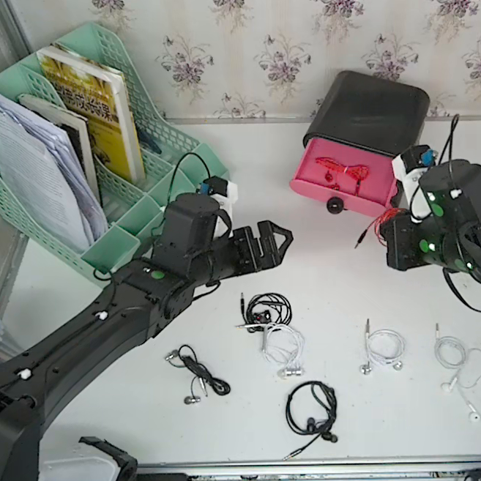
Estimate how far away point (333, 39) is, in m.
1.124
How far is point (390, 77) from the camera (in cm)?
119.9
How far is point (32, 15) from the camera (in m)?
1.051
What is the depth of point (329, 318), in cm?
92.6
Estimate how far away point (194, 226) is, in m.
0.648
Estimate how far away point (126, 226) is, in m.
0.948
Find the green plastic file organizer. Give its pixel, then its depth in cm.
(173, 173), 102.7 cm
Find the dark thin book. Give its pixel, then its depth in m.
(73, 125), 0.929 m
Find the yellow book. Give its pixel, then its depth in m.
(97, 92), 0.933 m
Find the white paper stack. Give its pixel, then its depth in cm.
(34, 154), 84.8 cm
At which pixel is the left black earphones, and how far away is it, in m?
(185, 356), 0.882 m
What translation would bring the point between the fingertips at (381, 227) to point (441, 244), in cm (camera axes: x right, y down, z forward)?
4.1, 0.4, -15.3
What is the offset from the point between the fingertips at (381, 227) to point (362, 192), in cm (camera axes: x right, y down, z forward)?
-0.2, -4.2, 19.6
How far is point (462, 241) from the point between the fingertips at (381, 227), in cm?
22.5
